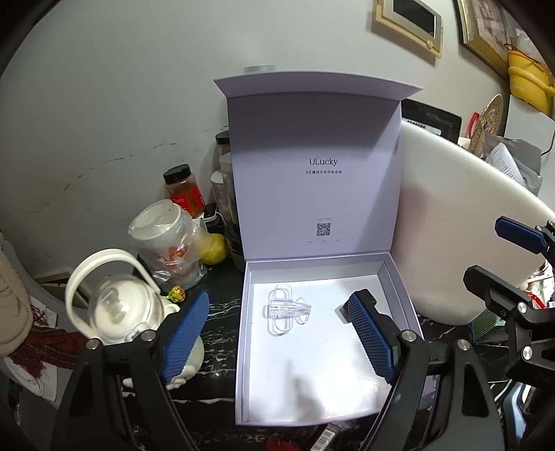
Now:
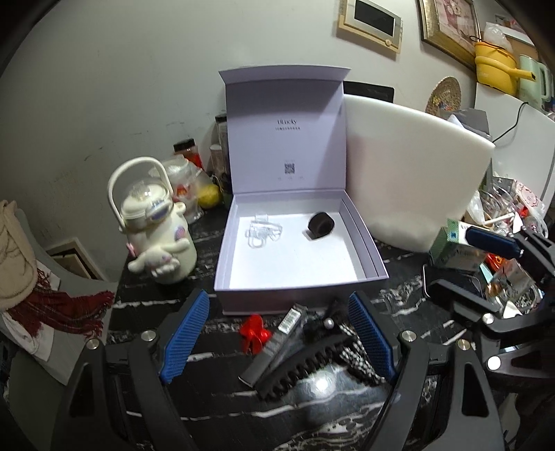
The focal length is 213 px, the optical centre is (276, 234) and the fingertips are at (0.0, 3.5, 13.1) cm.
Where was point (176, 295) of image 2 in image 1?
[185, 394]
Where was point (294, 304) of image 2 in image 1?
[328, 424]
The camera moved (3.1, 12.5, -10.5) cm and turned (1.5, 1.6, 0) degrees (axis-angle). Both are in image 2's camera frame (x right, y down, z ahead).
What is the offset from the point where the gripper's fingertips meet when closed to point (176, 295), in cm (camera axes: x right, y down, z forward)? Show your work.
Same point in image 1: (185, 394)
Lens distortion: too large to triangulate
Depth by eye ~ 30.4 cm
Right of the camera ~ -16.1 cm
Down from the camera ~ 9.7 cm
From the fingertips = (right, down, depth) - fingertips = (-16.1, 9.7, 30.4) - (0.0, 3.5, 13.1) = (-16.1, 6.2, 17.3) cm
Is that point where the fingertips would close? no
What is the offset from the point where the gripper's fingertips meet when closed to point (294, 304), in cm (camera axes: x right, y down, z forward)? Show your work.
Same point in image 1: (328, 424)
Lens distortion: too large to triangulate
Depth by eye ~ 26.9 cm
Right of the camera ~ 2.4 cm
Down from the camera ~ 9.1 cm
From the fingertips = (right, down, depth) - fingertips = (2.4, 9.1, 26.9) - (0.0, 3.5, 13.1) = (2.4, 5.6, 13.8) cm
Is that point where the fingertips would close? no
